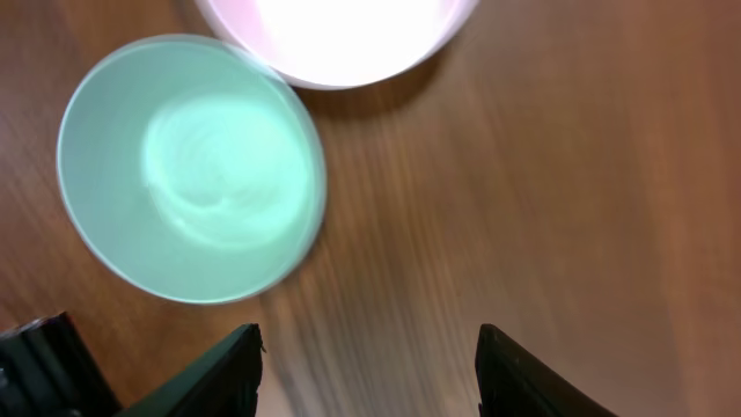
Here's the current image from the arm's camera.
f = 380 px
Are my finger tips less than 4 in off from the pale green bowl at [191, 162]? no
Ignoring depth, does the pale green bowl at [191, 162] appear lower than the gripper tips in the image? no
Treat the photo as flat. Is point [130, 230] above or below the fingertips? above
